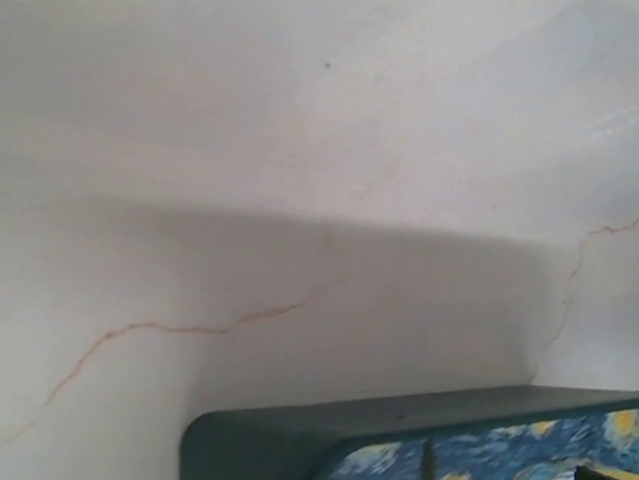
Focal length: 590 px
the spot at pixel [353, 297] depth (from camera) = 0.218 metres
depth of the spot at pixel [93, 401] = 0.161 metres
camera-to-spot at pixel [587, 128] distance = 0.317 metres
